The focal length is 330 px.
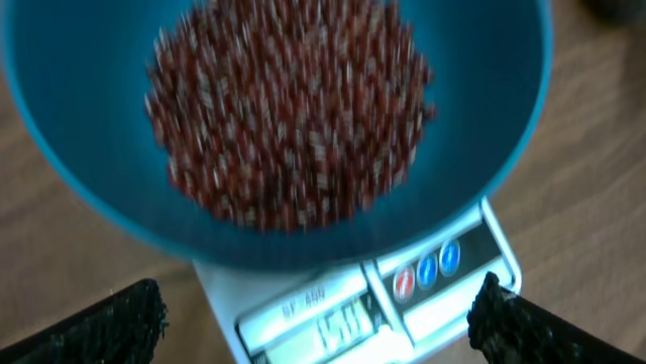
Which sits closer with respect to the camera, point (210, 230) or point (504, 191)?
point (210, 230)

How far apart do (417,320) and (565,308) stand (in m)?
0.098

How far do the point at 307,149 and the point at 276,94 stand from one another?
1.13 inches

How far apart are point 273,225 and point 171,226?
1.74 inches

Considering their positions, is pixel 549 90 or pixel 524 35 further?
pixel 549 90

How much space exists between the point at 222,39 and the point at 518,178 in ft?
0.622

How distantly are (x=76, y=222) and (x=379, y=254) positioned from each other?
0.175m

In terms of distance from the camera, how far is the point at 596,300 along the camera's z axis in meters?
0.195

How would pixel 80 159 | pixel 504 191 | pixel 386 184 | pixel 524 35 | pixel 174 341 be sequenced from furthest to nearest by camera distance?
pixel 504 191 > pixel 174 341 > pixel 386 184 > pixel 524 35 > pixel 80 159

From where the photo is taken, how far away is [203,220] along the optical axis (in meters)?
0.117

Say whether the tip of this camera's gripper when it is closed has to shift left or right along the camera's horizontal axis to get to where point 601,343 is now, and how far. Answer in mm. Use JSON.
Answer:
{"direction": "right", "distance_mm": 54}

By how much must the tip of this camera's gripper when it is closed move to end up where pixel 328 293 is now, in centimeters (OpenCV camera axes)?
(0.3, 2.1, 6.8)

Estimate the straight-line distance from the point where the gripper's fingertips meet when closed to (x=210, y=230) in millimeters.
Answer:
44

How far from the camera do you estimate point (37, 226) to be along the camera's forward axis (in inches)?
6.88

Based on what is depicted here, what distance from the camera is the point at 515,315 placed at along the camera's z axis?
7.9 centimetres

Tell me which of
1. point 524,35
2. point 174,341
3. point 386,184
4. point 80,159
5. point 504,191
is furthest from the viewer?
point 504,191

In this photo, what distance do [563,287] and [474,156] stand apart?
14.1cm

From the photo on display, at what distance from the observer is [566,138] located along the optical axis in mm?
216

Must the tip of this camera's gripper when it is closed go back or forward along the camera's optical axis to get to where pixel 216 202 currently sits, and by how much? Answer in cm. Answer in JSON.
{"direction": "forward", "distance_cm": 3.6}

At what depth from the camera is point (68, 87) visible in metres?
0.105

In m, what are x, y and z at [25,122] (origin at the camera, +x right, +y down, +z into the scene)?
(-0.078, -0.016, 0.085)

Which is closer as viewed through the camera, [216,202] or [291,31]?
[216,202]

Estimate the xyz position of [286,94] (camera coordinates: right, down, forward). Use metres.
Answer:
(-0.017, -0.039, 0.146)

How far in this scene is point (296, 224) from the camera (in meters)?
0.134

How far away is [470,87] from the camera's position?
13.8 centimetres

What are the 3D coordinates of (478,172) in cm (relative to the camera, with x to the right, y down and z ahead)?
(4.9, -0.3, 10.4)

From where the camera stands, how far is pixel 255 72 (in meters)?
0.146
